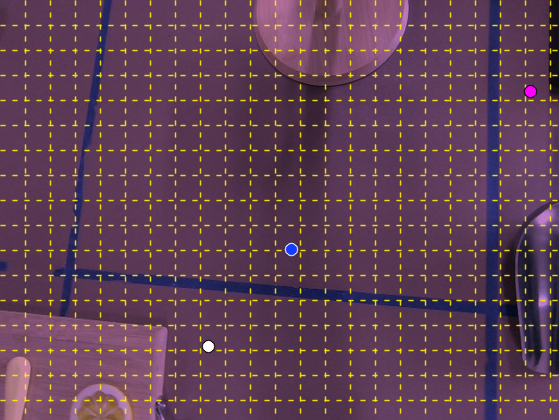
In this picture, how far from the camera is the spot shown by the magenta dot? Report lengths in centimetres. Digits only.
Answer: 37
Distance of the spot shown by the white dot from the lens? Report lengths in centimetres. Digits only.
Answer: 38
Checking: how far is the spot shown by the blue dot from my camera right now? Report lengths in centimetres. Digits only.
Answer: 38
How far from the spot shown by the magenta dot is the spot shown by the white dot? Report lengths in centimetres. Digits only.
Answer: 38
